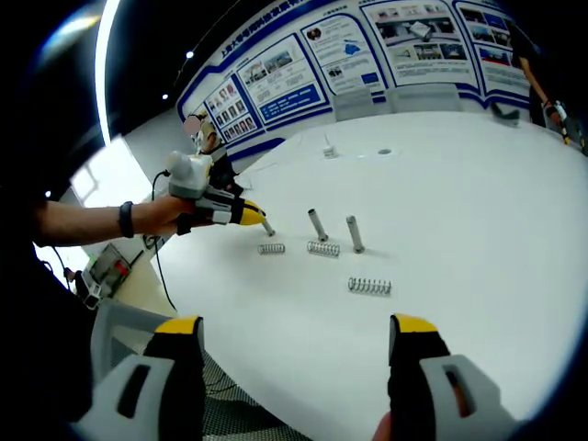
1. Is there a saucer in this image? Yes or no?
No.
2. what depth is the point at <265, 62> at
The point at <265, 62> is at a depth of 1857 mm.
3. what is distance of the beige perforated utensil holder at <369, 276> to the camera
I can't see the beige perforated utensil holder here.
